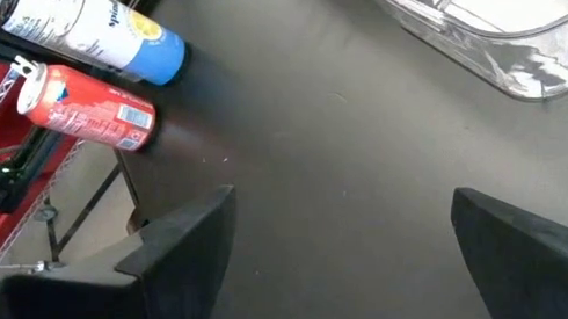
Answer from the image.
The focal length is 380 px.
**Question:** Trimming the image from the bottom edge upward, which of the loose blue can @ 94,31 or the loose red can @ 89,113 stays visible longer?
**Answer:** the loose blue can

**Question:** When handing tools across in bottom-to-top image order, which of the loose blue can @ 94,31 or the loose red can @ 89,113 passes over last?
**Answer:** the loose blue can

